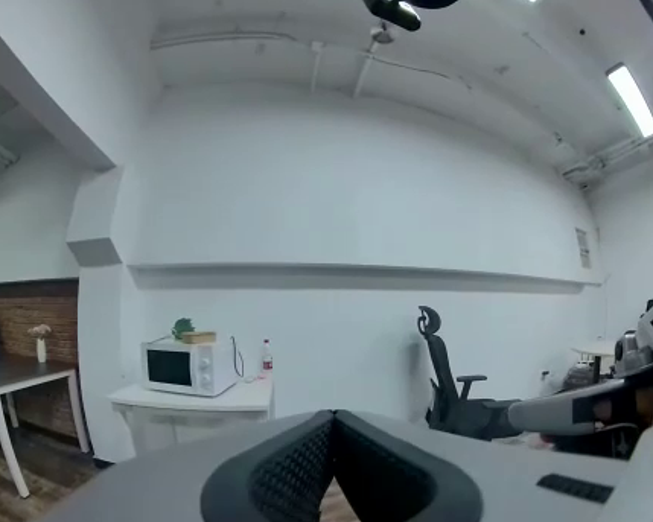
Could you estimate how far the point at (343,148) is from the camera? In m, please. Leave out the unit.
1.750
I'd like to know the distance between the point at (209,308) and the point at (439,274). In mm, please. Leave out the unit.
1750
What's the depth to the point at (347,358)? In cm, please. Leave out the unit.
150.1
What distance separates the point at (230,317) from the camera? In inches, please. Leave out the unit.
57.2
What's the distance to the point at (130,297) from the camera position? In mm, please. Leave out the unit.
1301
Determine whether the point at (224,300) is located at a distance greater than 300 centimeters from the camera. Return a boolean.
False
